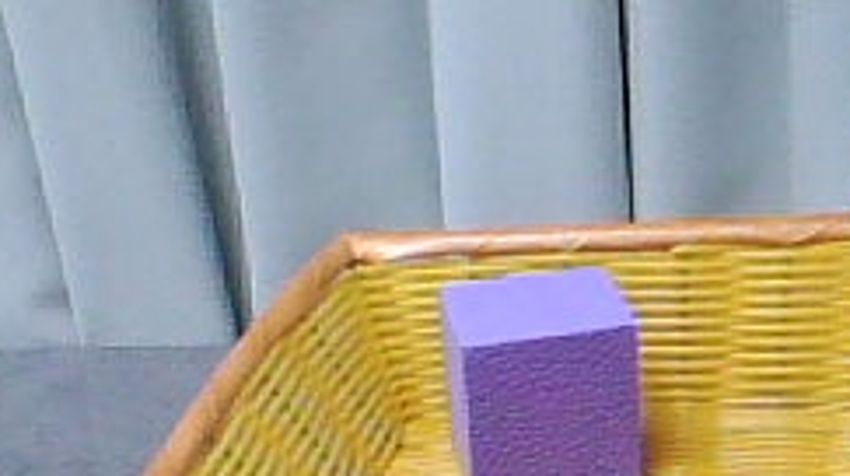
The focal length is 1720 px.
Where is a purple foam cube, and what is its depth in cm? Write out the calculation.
Position in the image: (540, 344)
Endpoints: (453, 395), (637, 372)
Span in the image = √((637 - 453)² + (395 - 372)²) = 185 px
Physical span ≈ 6.2 cm
Depth = focal length · physical span / span in the image = 1720 · 6.2 / 185 = 57.6 cm
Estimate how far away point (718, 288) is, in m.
0.636
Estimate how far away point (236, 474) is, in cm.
55.8
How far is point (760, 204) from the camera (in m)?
0.768
